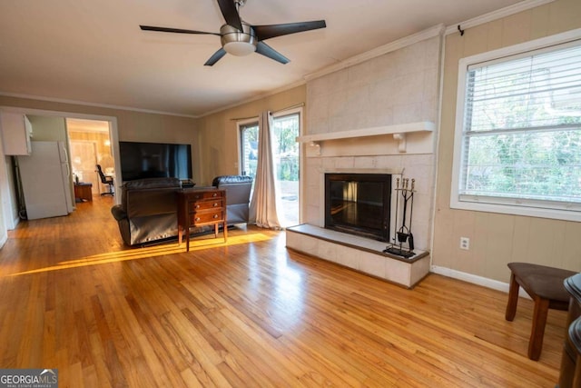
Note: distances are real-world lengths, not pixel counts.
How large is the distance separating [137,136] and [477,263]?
6692 millimetres

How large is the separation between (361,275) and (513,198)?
152 centimetres

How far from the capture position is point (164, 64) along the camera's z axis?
10.9ft

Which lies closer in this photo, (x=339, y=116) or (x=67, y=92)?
(x=339, y=116)

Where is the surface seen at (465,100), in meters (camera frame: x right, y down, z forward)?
(1.65, -0.88, 2.44)

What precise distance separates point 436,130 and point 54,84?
5529 mm

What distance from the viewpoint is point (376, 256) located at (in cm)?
262

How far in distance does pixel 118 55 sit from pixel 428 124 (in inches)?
140

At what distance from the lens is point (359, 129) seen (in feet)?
9.70

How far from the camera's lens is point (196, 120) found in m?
6.84

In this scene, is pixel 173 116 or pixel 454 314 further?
pixel 173 116

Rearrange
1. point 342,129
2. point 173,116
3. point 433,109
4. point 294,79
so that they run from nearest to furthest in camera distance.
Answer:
1. point 433,109
2. point 342,129
3. point 294,79
4. point 173,116

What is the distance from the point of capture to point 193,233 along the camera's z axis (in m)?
4.18

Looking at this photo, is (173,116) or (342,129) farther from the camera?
(173,116)

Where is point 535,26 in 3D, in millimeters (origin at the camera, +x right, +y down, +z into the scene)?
(1960, -1338, 2066)

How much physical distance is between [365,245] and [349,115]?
1.62m

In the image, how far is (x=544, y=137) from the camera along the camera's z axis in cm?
211

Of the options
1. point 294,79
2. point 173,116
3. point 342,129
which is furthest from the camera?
point 173,116

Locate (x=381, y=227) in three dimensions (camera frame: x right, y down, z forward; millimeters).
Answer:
(1057, 389, 2988)

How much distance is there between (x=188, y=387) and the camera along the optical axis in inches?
53.6

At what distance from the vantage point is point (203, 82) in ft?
13.4

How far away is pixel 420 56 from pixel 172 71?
3.13 metres

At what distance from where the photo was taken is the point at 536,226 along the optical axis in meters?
2.15
